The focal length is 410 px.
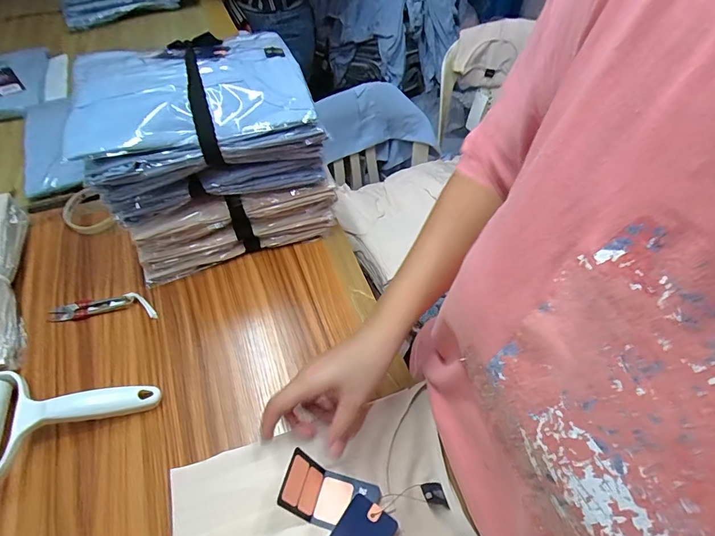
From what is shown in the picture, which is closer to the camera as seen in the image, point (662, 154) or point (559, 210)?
point (662, 154)

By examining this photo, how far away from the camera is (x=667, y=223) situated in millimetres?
166

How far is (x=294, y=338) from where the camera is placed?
0.501m

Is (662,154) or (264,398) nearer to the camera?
(662,154)

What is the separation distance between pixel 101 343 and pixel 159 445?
6.32 inches

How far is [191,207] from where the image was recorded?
495 mm

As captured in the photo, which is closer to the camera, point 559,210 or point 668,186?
point 668,186

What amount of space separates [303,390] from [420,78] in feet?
5.434

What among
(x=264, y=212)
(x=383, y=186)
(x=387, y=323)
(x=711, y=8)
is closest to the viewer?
(x=711, y=8)

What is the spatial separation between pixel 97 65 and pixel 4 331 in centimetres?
31.8

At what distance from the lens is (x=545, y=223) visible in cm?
20.2

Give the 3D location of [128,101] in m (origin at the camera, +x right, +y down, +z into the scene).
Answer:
(-0.239, -0.173, 0.425)

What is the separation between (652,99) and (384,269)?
64.5cm

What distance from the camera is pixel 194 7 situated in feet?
3.489

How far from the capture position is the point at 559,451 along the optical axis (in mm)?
195

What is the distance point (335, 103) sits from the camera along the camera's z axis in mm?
983

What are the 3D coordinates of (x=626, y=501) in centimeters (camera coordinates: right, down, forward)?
(11.2, 9.7, 17.1)

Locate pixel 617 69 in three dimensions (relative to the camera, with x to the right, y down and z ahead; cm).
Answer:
(11.1, -8.5, 17.5)

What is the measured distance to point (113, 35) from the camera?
1019 mm

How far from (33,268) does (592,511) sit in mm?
717

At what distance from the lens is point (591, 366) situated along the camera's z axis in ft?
0.621

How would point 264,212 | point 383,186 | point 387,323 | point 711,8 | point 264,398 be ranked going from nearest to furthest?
point 711,8, point 387,323, point 264,398, point 264,212, point 383,186

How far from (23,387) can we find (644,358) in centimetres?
54.0
